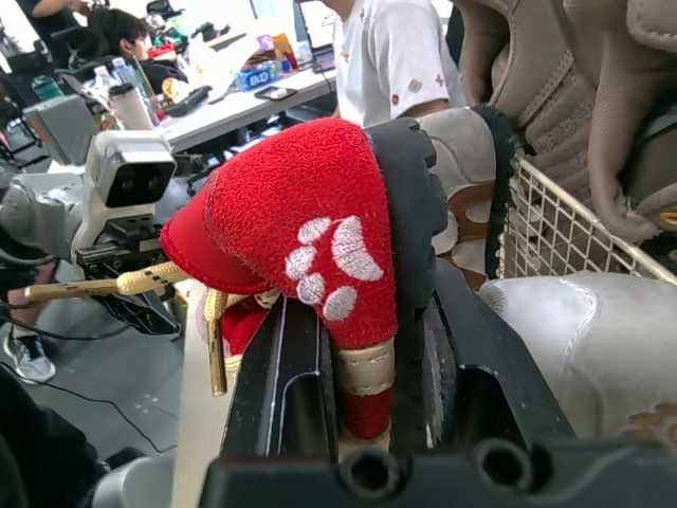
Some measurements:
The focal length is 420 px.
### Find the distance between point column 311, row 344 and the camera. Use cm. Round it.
Around 7cm.

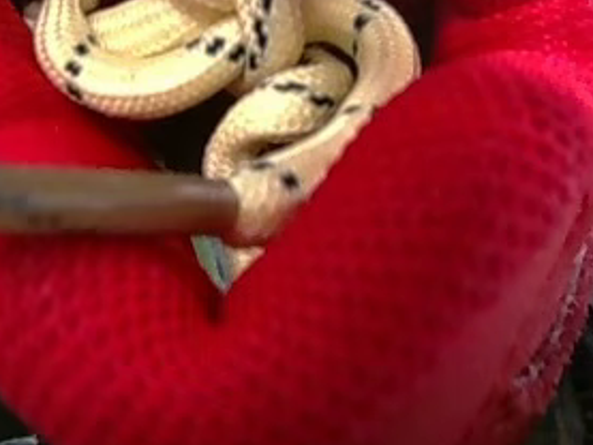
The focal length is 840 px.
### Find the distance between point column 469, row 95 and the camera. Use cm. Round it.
Around 6cm.

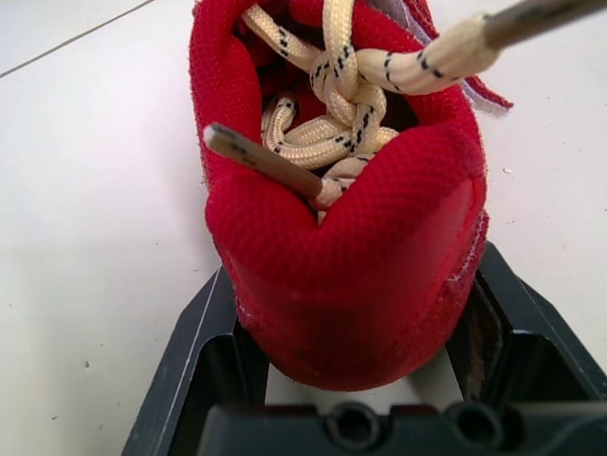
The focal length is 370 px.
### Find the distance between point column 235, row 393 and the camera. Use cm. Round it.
Around 7cm.

